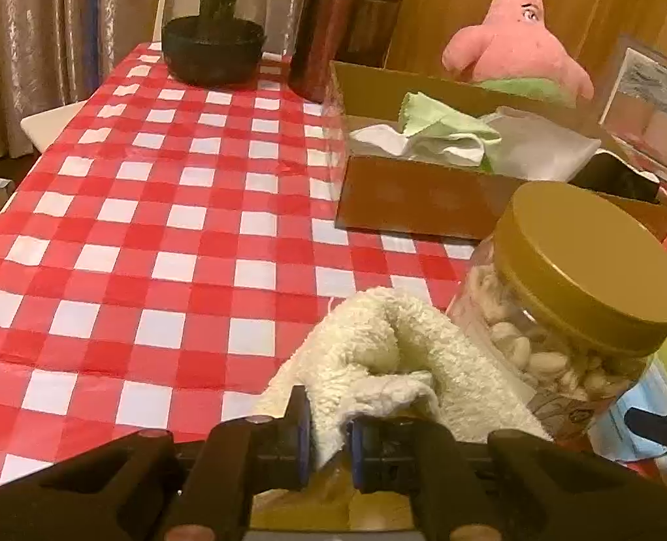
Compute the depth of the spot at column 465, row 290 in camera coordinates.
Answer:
The spot at column 465, row 290 sits about 0.211 meters away.
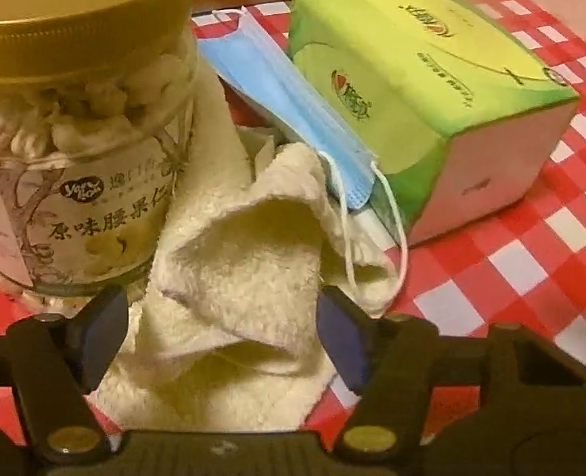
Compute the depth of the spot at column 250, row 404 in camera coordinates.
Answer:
The spot at column 250, row 404 sits about 0.184 meters away.
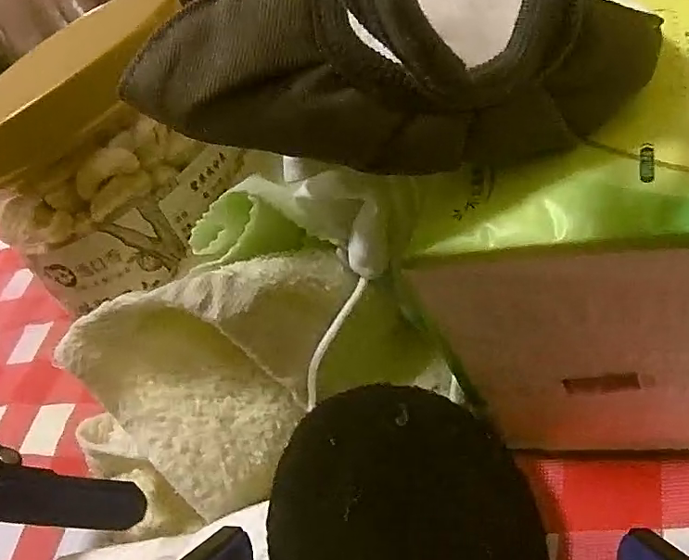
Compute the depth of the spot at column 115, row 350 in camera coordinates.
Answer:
The spot at column 115, row 350 sits about 0.193 meters away.
